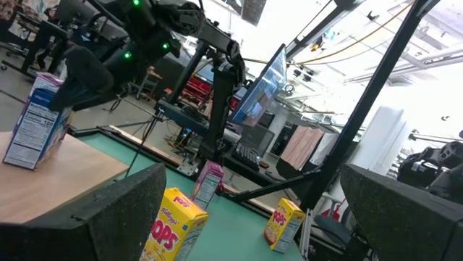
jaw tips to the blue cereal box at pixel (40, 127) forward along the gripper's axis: 9.1 in.
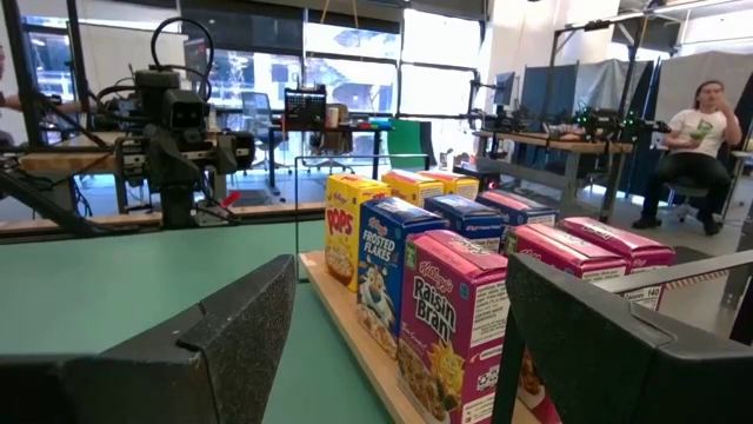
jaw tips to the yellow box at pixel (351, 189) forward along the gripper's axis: 12.3 in.
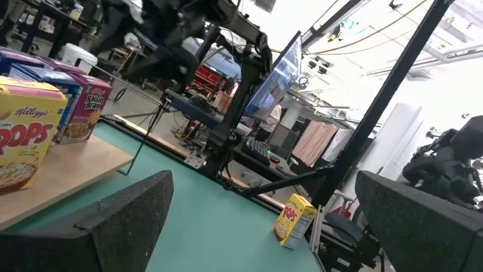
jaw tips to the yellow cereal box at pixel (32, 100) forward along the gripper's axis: 5.7 in.
